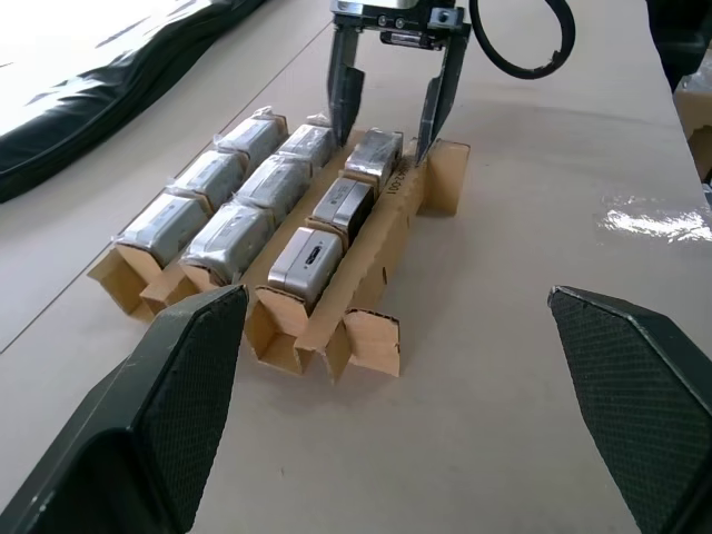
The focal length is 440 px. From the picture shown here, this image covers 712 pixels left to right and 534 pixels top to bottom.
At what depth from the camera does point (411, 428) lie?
0.193 meters

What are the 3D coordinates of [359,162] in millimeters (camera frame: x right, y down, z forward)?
(0, -65, 253)

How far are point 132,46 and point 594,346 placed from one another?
1.595 ft

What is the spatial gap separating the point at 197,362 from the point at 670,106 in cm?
43.9

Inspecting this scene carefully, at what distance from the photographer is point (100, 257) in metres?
0.280

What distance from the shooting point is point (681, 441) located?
0.202 feet

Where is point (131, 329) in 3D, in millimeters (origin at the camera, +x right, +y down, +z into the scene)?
(-126, 31, 241)

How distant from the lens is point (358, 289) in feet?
0.666

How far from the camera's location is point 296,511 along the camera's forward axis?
0.173m

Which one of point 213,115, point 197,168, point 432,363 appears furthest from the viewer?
point 213,115

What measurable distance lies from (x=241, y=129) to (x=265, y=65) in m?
0.220

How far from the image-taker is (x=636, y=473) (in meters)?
0.071

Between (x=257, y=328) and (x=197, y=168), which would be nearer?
(x=257, y=328)

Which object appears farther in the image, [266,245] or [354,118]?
[354,118]

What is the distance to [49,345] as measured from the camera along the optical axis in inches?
9.26

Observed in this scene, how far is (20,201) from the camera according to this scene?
0.324 m

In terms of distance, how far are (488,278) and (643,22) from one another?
1.481 feet

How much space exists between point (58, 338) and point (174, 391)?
0.734 ft

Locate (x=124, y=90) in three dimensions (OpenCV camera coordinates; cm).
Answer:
(-21.0, -16.4, 38.2)

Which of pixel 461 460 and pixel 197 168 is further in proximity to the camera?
pixel 197 168

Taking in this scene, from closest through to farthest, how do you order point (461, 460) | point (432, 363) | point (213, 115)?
1. point (461, 460)
2. point (432, 363)
3. point (213, 115)

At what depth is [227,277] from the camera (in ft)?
0.682

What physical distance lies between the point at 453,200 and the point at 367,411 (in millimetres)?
151
